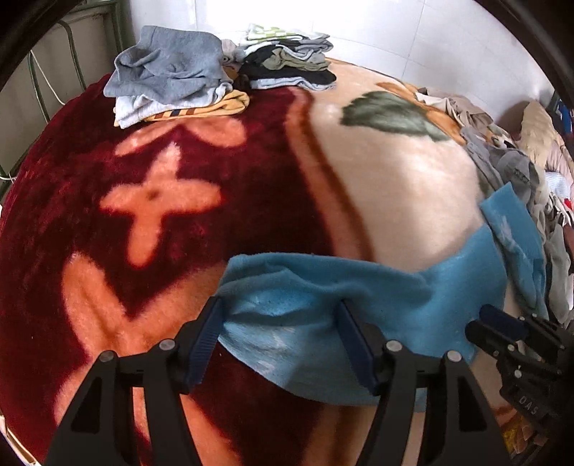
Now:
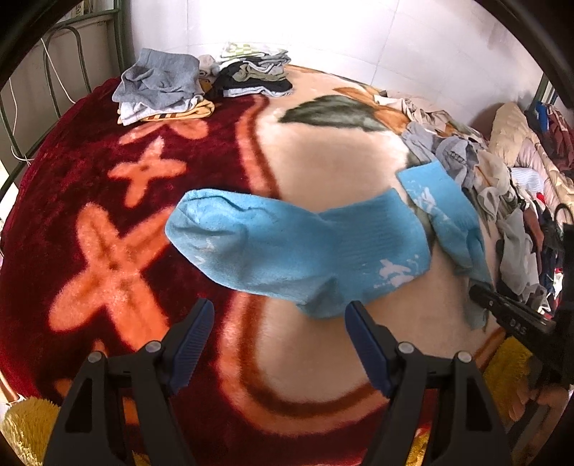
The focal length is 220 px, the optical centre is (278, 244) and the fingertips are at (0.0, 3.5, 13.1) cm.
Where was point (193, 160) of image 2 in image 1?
[230, 181]
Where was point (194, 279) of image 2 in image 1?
[263, 389]
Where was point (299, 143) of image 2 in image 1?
[375, 158]
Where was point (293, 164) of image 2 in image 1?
[378, 191]
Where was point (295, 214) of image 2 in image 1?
[398, 287]
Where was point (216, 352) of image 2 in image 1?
out of view
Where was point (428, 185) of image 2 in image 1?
[505, 214]
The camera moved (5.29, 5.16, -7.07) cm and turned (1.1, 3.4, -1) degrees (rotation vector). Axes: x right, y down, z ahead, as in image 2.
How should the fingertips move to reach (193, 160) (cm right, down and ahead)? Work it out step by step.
In image 1: (230, 181)
Lens distortion: too large to triangulate
Estimated depth ~ 22.3 cm
Right of the camera ~ -9.5 cm
Down from the camera ~ -9.5 cm
From the fingertips = (right, down, depth) - fingertips = (-9.5, -9.5, 22.3) - (0.0, 3.5, 13.1) = (-9.5, -13.0, 9.2) cm
Between the fingers? no
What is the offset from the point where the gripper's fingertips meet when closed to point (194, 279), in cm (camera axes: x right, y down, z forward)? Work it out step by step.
In image 1: (263, 389)
Lens distortion: too large to triangulate
Estimated depth ~ 16.8 cm
Right of the camera ~ -6.7 cm
Down from the camera ~ 2.8 cm
From the fingertips = (right, down, depth) - fingertips = (-6.7, 2.8, 16.8) - (0.0, 3.5, 13.1) = (-6.7, -0.7, 3.7) cm
Between the fingers? no
